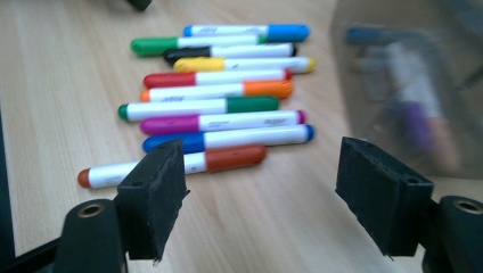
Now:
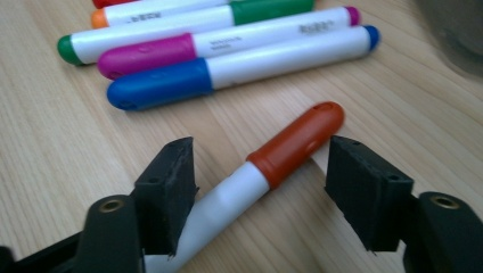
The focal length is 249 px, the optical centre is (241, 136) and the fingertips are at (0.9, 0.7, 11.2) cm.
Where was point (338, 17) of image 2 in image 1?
[291, 117]
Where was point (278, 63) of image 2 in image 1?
[248, 140]
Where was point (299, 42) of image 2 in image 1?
[263, 129]
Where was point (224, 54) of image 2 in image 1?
[216, 130]
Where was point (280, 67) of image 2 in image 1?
[249, 143]
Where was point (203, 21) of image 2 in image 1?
[208, 106]
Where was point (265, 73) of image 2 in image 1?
[240, 145]
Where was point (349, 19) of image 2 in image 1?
[298, 119]
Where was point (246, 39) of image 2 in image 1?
[232, 122]
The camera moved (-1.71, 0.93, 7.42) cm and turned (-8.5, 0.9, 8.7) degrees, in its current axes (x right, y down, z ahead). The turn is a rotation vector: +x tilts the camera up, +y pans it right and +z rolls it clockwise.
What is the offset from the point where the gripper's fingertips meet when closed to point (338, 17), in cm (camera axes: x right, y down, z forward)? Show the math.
Same point in image 1: (291, 117)
Lens distortion: small
With the camera's turn undone = (291, 117) rotated by (8.5, -0.9, -8.7) degrees = (282, 72)
Shift in x = 282 - 338 = -56 px
Pixels from centre = 282 - 241 = 41 px
Depth = (focal length × move right - pixels from centre × move ahead) / shift = (249 × (-1.71) - 41 × 7.42) / (-56) = (-425.79 - 304.22) / (-56) = -730.01 / (-56) = 13.0 cm
Right of the camera ≈ 5.2 cm
Down from the camera ≈ -6.3 cm
Offset = (right, down, depth) - fingertips = (5.2, -6.3, 13.0) - (0.9, 0.7, 11.2) = (4.3, -7.0, 1.8) cm
If I closed now, would that point be between the fingertips? no
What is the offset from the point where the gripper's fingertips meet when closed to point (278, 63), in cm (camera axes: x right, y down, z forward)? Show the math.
Same point in image 1: (248, 140)
Lens distortion: small
With the camera's turn undone = (248, 140) rotated by (8.5, -0.9, -8.7) degrees = (242, 102)
Shift in y = 102 - 63 = 39 px
Pixels from centre = 102 - 136 = -34 px
Depth = (focal length × move down - pixels from centre × move ahead) / shift = (249 × 0.93 - (-34) × 7.42) / 39 = (231.57 - (-252.28)) / 39 = 483.85 / 39 = 12.4 cm
Right of the camera = (x - centre x) × depth / focal length = (278 - 241) × 12.4 / 249 = 1.8 cm
Down from the camera = (y - centre y) × depth / focal length = (63 - 136) × 12.4 / 249 = -3.6 cm
Offset = (right, down, depth) - fingertips = (1.8, -3.6, 12.4) - (0.9, 0.7, 11.2) = (0.9, -4.3, 1.2) cm
If I closed now, would that point be between the fingertips? no
